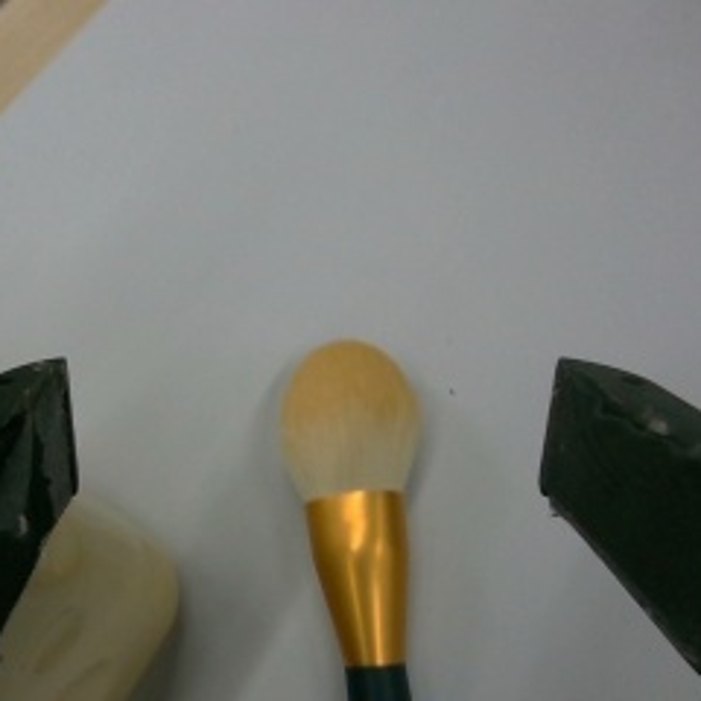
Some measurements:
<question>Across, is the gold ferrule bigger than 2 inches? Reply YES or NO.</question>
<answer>NO</answer>
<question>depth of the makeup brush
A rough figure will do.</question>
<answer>7 inches</answer>
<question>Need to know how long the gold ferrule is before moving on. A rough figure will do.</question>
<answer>2 inches</answer>
